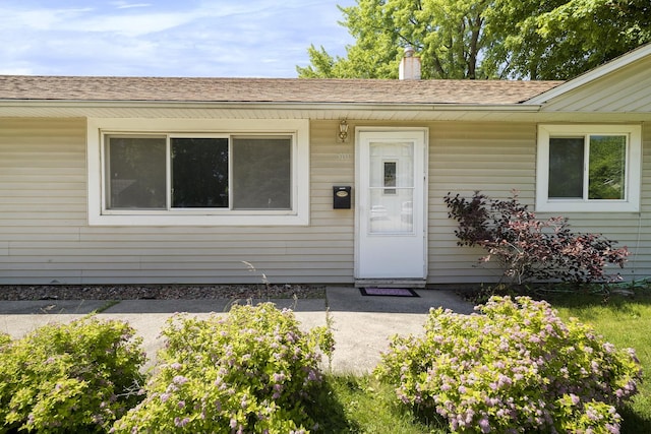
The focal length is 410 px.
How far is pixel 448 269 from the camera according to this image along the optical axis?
231 inches

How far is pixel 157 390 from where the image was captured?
1.99 metres

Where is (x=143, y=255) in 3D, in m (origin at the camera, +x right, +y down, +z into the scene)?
(-2.57, 0.55, 5.75)

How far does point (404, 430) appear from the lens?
7.55ft

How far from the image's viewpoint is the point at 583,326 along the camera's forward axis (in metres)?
2.38

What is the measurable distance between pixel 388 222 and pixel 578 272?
8.95 feet

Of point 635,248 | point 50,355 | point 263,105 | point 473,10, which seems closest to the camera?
point 50,355

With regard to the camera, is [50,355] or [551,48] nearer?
[50,355]

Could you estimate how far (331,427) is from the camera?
7.63ft

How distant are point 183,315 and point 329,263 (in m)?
3.34

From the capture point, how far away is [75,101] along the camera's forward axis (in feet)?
16.0

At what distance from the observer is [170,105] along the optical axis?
16.3 feet

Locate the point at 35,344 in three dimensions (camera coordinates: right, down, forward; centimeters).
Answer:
(-165, 72, 230)

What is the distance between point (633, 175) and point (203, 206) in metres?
6.18

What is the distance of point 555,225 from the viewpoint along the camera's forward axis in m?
5.54

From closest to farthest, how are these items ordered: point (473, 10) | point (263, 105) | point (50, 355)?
point (50, 355) → point (263, 105) → point (473, 10)

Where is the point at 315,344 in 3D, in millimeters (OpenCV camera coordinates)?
(-57, 747, 2381)

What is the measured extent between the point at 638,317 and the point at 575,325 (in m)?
2.79

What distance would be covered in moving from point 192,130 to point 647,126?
6468 mm

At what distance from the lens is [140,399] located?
243 cm

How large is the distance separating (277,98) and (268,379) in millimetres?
4160

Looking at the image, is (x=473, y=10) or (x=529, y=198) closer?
(x=529, y=198)
